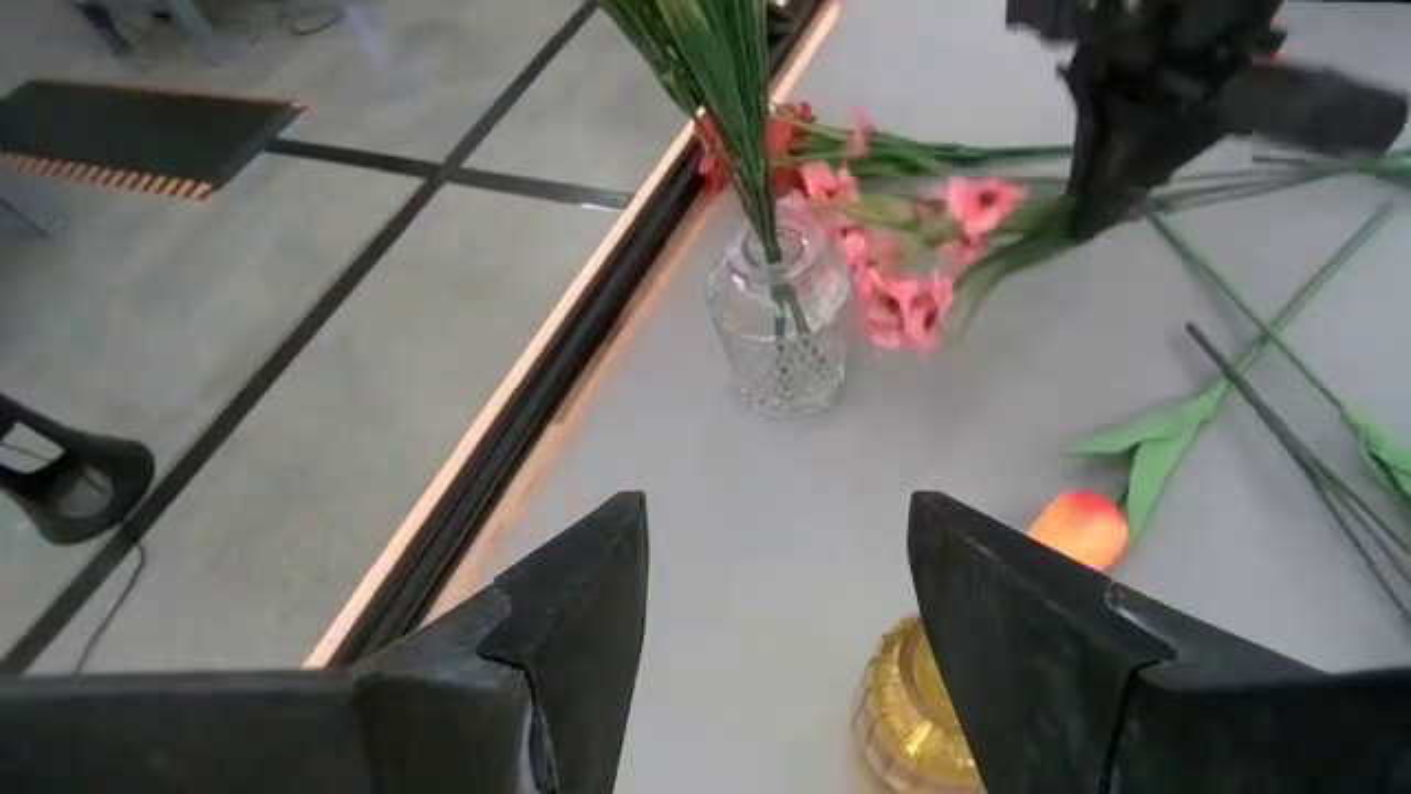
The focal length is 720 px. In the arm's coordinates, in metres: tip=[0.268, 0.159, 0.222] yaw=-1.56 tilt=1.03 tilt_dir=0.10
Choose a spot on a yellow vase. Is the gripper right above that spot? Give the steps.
Yellow vase: at (918, 759)
Where the gripper would land: below the image
Error right in the image ≈ 0.030 m
Error up in the image ≈ -0.001 m
Image right, in the arm's axes = (cos(yaw), sin(yaw)) = (cos(-1.56), sin(-1.56)) = (0.011, -1.000)
Image up, in the arm's axes = (-sin(yaw), cos(yaw)) = (1.000, 0.011)
Move = error right × image right + error up × image up = 0.030 × (0.011, -1.000) + (-0.001) × (1.000, 0.011) = (-0.001, -0.030) m
New position = tip + move = (0.268, 0.159) + (-0.001, -0.030) = (0.267, 0.129) m
Distance to move = √((-0.001)² + (-0.030)²) = 0.030 m
Lined up (within 0.02 m)? 0.030 ≥ 0.02, so no
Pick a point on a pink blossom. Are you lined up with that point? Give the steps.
Pink blossom: at (982, 199)
Where the gripper would land: below the image
Error right in the image ≈ 0.110 m
Error up in the image ≈ 0.268 m
Image right, in the arm's axes = (cos(yaw), sin(yaw)) = (cos(-1.56), sin(-1.56)) = (0.011, -1.000)
Image up, in the arm's axes = (-sin(yaw), cos(yaw)) = (1.000, 0.011)
Move = error right × image right + error up × image up = 0.110 × (0.011, -1.000) + 0.268 × (1.000, 0.011) = (0.269, -0.107) m
New position = tip + move = (0.268, 0.159) + (0.269, -0.107) = (0.537, 0.052) m
Distance to move = √(0.269² + (-0.107)²) = 0.289 m
Lined up (within 0.02 m)? 0.289 ≥ 0.02, so no
